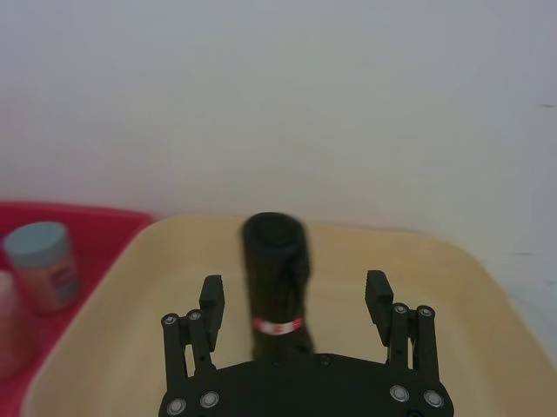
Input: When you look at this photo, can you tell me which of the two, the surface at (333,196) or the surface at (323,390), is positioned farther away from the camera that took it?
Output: The surface at (333,196)
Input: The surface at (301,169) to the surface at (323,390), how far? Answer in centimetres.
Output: 26.8 centimetres
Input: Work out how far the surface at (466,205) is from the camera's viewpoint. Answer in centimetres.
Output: 34.6 centimetres
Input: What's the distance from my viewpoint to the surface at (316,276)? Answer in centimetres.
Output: 39.4 centimetres
